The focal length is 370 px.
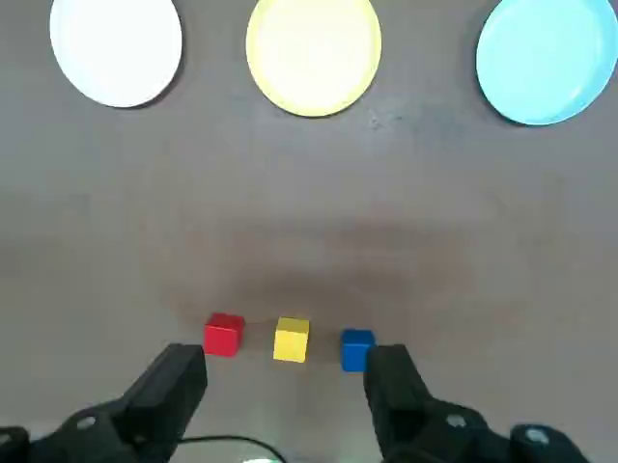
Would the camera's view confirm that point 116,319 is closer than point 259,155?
No

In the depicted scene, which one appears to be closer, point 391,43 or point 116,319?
point 391,43

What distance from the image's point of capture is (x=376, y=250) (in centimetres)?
58.2

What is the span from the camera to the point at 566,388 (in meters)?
0.62

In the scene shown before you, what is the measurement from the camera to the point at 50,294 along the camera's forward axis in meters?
0.62

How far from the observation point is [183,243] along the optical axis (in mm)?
591

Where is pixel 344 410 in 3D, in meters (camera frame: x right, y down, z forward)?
(0.056, 0.304, 0.645)

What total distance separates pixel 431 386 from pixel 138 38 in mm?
706

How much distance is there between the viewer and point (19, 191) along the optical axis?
0.58 m

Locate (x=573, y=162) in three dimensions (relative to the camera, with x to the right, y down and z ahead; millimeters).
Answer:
(383, -107, 543)

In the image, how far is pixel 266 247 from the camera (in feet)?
1.93

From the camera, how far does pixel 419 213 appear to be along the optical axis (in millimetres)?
567

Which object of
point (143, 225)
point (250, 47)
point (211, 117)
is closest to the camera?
point (250, 47)

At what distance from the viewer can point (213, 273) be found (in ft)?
1.97

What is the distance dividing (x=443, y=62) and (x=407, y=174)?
162 millimetres

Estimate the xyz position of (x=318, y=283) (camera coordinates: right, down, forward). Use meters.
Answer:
(0.010, 0.076, 0.597)

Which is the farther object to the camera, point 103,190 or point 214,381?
point 214,381

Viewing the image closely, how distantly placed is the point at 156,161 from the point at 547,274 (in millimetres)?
628

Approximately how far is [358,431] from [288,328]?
0.25 metres

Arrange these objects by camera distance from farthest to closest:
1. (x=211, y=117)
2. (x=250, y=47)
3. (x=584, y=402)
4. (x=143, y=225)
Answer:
(x=584, y=402), (x=143, y=225), (x=211, y=117), (x=250, y=47)

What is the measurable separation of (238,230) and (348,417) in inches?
14.83

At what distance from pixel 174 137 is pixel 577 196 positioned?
1.999 feet

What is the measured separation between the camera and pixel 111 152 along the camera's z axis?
0.56 m
